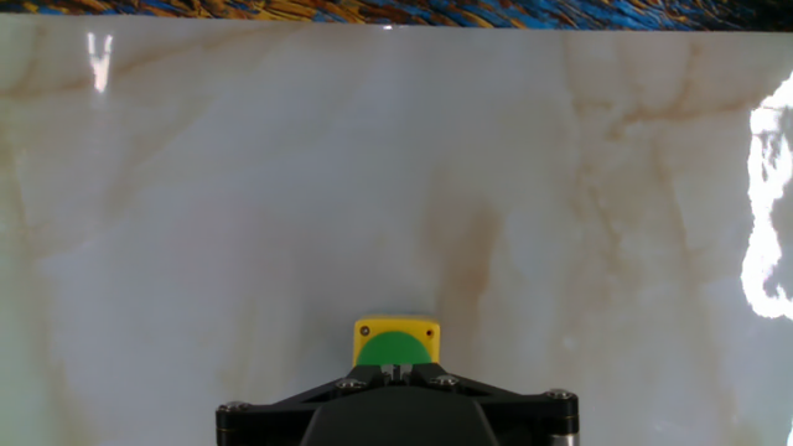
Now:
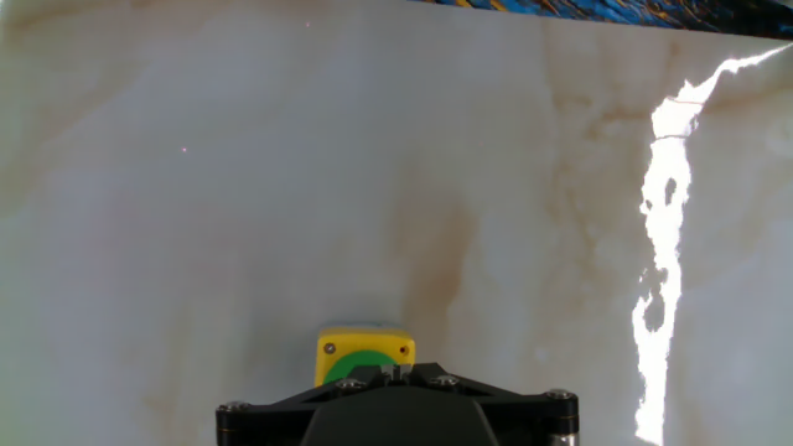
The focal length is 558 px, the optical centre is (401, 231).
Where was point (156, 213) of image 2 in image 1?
[226, 219]
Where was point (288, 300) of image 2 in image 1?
[334, 291]
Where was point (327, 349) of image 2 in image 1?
[363, 332]
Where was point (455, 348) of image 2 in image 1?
[485, 336]
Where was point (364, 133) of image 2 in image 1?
[398, 144]
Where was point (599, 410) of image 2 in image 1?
[628, 398]
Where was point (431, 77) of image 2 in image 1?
[458, 91]
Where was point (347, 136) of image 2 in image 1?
[383, 148]
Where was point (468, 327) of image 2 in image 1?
[497, 317]
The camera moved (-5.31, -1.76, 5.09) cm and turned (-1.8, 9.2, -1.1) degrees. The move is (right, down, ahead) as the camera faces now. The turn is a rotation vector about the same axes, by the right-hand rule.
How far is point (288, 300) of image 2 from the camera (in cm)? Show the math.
Same point in image 1: (334, 291)
Lens distortion: small
With the camera's turn undone = (334, 291) rotated by (1.8, -9.2, 1.1) degrees = (240, 273)
Parallax in x = 240 - 288 = -48 px
Pixels from centre = 240 - 401 = -161 px
Depth = (focal length * move right - pixels from centre * move ahead) / parallax = (558 * (-5.31) - (-161) * 5.09) / (-48) = (-2962.98 - (-819.49)) / (-48) = -2143.49 / (-48) = 44.7 cm
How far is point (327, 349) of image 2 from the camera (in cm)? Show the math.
Same point in image 1: (363, 332)
Lens distortion: small
With the camera's turn undone = (363, 332) rotated by (1.8, -9.2, 1.1) degrees = (270, 315)
Parallax in x = 270 - 327 = -57 px
Pixels from centre = 270 - 401 = -131 px
Depth = (focal length * move right - pixels from centre * move ahead) / parallax = (558 * (-5.31) - (-131) * 5.09) / (-57) = (-2962.98 - (-666.79)) / (-57) = -2296.19 / (-57) = 40.3 cm
